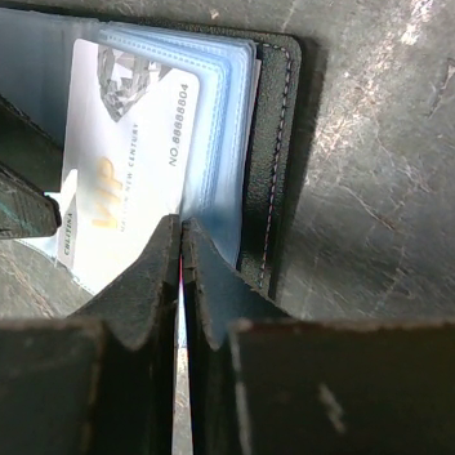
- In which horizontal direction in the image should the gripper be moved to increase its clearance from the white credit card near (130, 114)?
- right
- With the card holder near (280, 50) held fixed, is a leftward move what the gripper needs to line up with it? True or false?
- false
